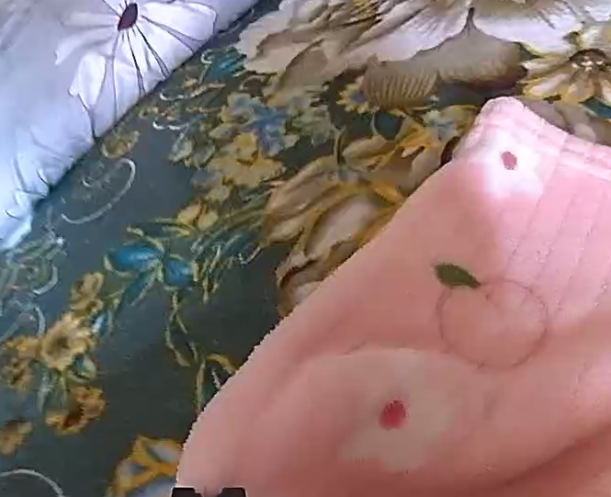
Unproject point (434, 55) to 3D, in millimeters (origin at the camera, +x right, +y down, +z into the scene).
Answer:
(81, -118, 325)

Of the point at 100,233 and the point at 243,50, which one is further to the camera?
the point at 243,50

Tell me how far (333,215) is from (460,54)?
13.4 centimetres

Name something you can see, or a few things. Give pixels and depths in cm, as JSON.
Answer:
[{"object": "bed cover", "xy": [153, 258], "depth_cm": 32.5}, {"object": "light blue flowered quilt", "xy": [153, 1], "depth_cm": 44.1}]

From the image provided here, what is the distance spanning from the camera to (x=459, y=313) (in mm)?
174

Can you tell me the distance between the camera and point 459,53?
317 mm

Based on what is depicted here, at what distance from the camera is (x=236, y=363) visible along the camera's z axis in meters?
0.252

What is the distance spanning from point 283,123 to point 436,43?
11.0 centimetres

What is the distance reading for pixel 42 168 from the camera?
418 millimetres

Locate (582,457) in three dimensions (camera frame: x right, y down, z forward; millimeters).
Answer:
(83, 55, 143)

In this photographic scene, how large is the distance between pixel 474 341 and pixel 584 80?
183 millimetres

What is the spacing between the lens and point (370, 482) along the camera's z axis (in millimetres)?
146

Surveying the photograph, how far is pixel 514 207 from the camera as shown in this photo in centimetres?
19.7

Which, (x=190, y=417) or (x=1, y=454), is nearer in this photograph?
(x=190, y=417)

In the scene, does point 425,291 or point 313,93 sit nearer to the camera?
point 425,291

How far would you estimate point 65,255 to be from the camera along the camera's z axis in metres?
0.372

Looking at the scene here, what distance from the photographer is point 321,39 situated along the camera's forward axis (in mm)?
388

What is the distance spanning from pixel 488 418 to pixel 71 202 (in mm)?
364
